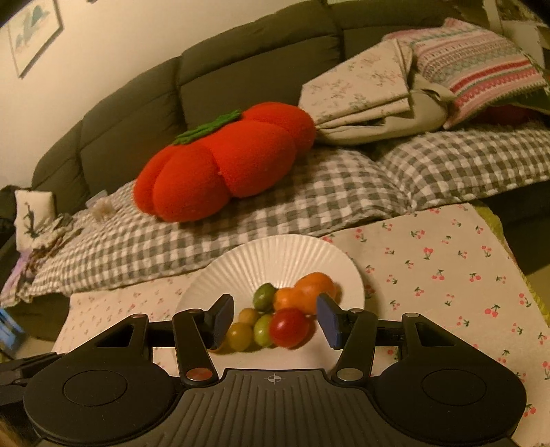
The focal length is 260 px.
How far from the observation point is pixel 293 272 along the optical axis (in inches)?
11.64

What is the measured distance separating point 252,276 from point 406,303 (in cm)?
18.2

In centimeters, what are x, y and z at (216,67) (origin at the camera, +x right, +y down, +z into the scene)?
(-20.0, -57.0, 70.5)

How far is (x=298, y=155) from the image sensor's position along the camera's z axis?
0.390 m

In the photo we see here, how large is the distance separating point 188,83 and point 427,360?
3.176ft

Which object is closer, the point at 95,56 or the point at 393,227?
the point at 393,227

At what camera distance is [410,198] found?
33.6 centimetres

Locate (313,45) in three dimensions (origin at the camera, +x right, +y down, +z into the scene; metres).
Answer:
(0.114, -0.582, 0.609)

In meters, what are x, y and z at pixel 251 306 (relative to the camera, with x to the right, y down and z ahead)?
(-0.029, 0.080, 0.293)

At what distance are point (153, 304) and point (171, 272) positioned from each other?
61 millimetres

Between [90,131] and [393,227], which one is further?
[90,131]

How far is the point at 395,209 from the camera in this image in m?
0.320

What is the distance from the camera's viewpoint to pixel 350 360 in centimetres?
6.4

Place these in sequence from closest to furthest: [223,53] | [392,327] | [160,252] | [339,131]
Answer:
[392,327], [160,252], [339,131], [223,53]

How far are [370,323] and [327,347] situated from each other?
5.21 inches

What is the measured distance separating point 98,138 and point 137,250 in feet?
2.594

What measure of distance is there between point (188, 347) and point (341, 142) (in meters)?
0.480

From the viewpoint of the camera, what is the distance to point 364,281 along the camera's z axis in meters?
0.273

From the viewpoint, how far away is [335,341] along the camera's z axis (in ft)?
0.302

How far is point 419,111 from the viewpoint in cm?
36.6

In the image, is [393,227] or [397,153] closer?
[393,227]

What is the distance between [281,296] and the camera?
254mm

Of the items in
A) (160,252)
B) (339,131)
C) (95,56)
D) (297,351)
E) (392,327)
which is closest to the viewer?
(392,327)
